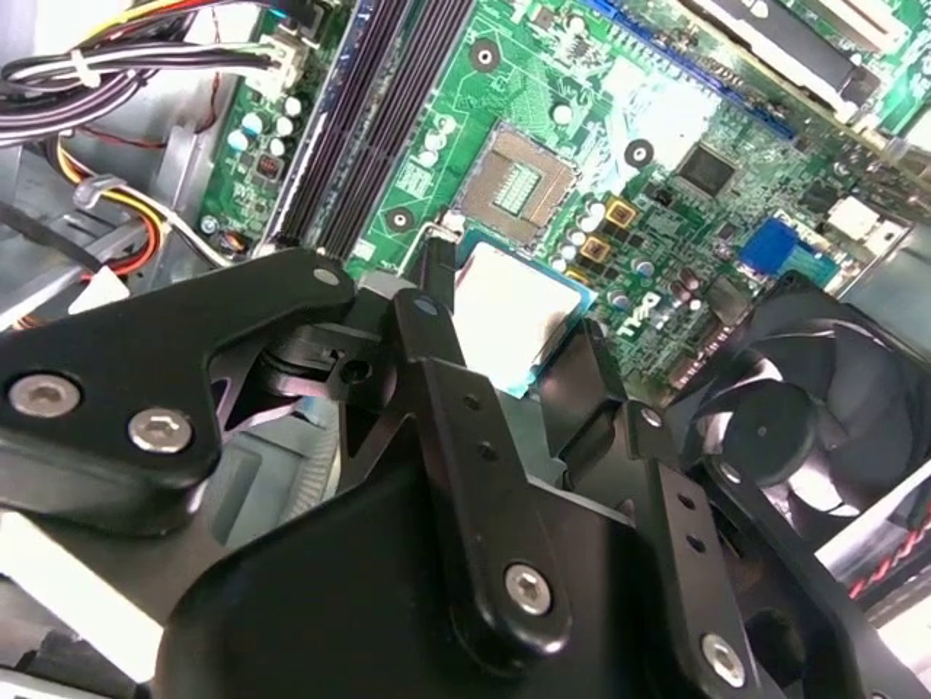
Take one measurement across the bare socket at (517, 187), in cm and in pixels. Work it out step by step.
Actual span ~ 3.9 cm
Edge pixels: (477, 165), (558, 210)
Span in pixels = sqrt((558 - 477)**2 + (210 - 165)**2) = 93 px
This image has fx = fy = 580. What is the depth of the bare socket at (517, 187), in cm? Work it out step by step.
Depth = focal length * actual span / span in pixels = 580 * 3.9 / 93 = 24.3 cm
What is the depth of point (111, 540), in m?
0.062
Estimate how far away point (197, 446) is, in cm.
6.5
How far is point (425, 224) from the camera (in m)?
0.251
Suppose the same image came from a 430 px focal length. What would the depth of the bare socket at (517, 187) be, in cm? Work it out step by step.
Depth = focal length * actual span / span in pixels = 430 * 3.9 / 93 = 18.0 cm
